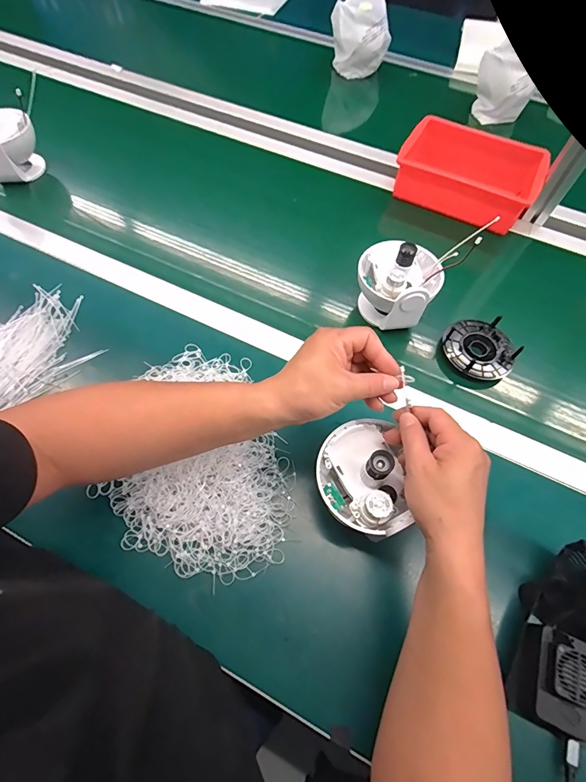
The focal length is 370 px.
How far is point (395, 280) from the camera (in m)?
0.480
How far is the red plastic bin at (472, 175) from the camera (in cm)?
69.2
